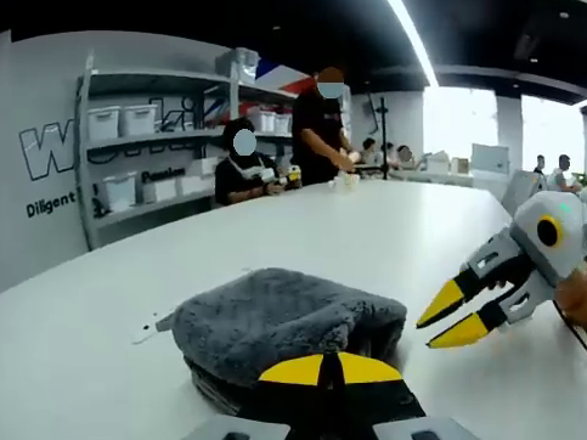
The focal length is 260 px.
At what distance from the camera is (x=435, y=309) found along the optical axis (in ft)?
0.579

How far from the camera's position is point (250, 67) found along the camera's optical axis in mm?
2537

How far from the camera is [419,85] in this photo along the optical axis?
4754 mm

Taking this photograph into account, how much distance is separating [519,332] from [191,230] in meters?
0.884

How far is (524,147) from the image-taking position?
3.714 meters

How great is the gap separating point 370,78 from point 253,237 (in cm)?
560.2

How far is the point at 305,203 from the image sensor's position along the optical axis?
3.584ft

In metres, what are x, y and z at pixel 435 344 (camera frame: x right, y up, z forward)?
(0.109, -0.096, 0.161)

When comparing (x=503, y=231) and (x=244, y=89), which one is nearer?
(x=503, y=231)

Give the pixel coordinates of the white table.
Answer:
(82,400)

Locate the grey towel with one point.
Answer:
(281, 326)

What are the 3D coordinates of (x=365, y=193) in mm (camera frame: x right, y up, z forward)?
(366, 138, 1290)

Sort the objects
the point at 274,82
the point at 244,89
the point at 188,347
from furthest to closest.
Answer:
the point at 274,82 > the point at 244,89 > the point at 188,347

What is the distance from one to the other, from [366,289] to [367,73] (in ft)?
18.276

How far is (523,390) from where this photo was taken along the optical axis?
0.132 meters

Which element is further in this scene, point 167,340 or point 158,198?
point 158,198

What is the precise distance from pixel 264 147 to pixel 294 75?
168.0 centimetres

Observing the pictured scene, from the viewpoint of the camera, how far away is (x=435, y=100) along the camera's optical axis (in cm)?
471.3

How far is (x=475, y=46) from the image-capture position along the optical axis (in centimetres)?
272.2
